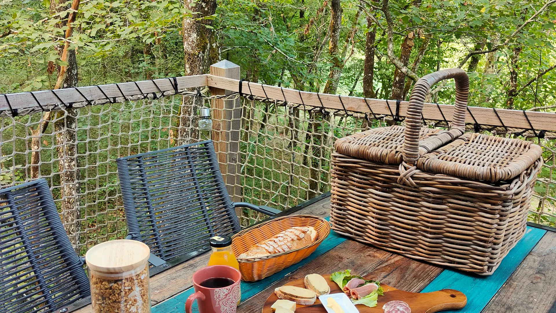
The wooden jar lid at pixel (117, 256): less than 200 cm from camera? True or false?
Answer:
True.
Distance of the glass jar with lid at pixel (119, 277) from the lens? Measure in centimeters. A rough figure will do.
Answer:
92
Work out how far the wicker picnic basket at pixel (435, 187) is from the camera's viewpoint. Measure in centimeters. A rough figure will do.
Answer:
127
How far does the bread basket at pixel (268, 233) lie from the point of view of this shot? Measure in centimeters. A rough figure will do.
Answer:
140
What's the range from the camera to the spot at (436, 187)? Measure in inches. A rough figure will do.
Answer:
50
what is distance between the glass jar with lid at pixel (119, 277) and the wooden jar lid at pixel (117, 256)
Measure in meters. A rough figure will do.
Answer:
0.03
